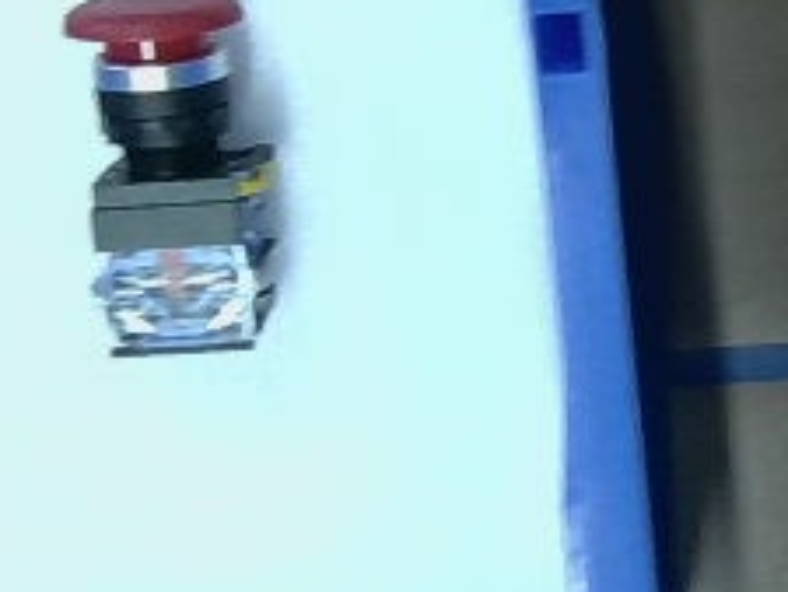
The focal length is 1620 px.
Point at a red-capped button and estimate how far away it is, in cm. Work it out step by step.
Position in the image: (152, 26)
Edge pixels: (68, 31), (236, 21)
Span in the image = sqrt((236 - 68)^2 + (31 - 21)^2) = 168 px
Real span: about 3.5 cm
Depth = focal length * real span / span in the image = 1620 * 3.5 / 168 = 33.8 cm
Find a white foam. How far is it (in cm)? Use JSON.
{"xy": [316, 509], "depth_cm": 39.5}
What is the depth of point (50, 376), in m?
0.390
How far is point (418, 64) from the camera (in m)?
0.375
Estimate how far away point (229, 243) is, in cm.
35.4
